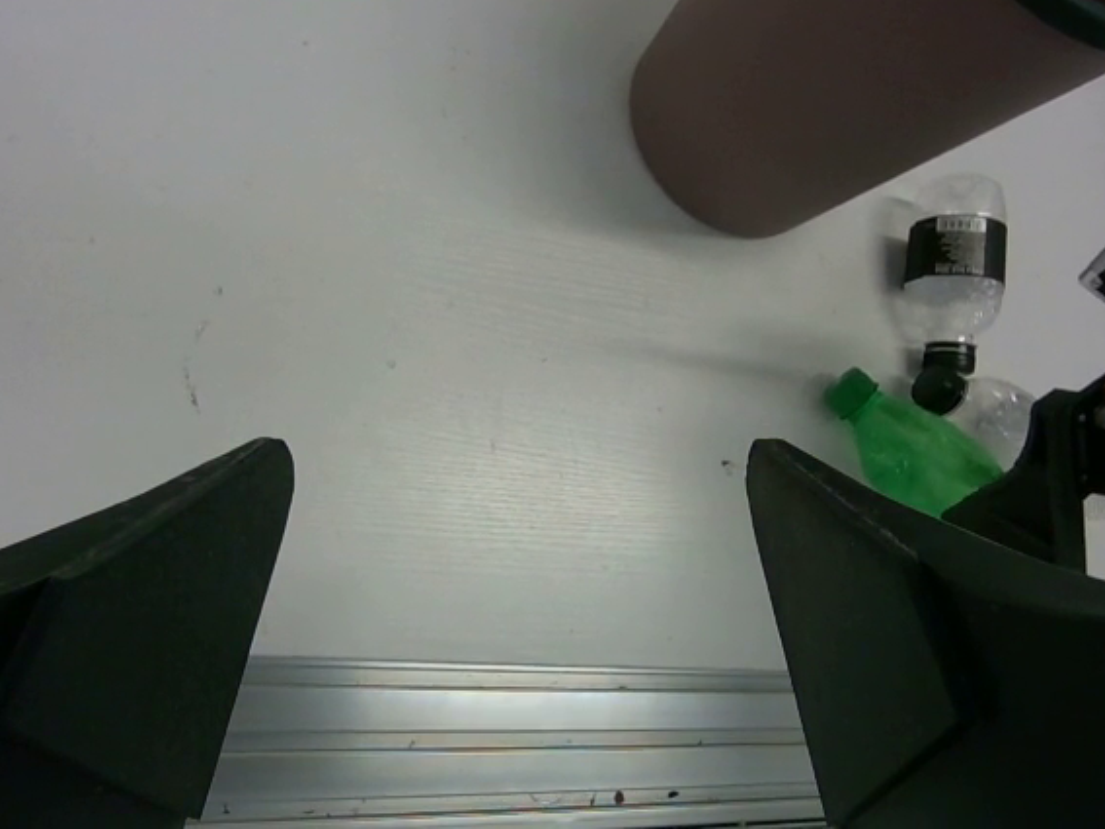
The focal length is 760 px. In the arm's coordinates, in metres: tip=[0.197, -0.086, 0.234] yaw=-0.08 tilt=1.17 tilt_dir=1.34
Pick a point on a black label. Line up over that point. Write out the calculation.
Black label: pixel (952, 244)
Spot straight below the gripper: (375, 526)
Error right in the image ≈ 0.356 m
Error up in the image ≈ 0.181 m
Image right, in the arm's axes = (cos(yaw), sin(yaw)) = (cos(-0.08), sin(-0.08)) = (0.997, -0.080)
Image up, in the arm's axes = (-sin(yaw), cos(yaw)) = (0.080, 0.997)
Move = error right · image right + error up · image up = 0.356 · (0.997, -0.080) + 0.181 · (0.080, 0.997) = (0.369, 0.152) m
Goal = tip + move = (0.197, -0.086) + (0.369, 0.152) = (0.566, 0.066) m
Distance to move = √(0.369² + 0.152²) = 0.399 m
Lined up to begin with (within 0.02 m)? 0.399 ≥ 0.02, so no
